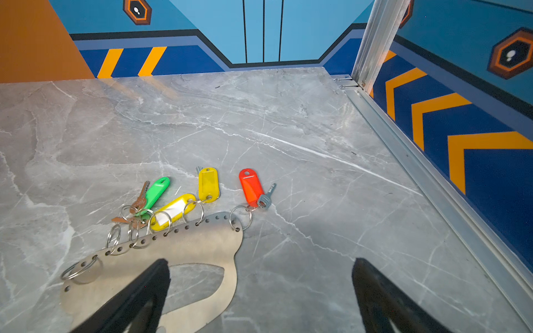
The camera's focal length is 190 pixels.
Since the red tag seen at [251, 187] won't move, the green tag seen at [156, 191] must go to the right in the image to meet it.
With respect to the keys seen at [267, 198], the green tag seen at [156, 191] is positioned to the left in the frame.
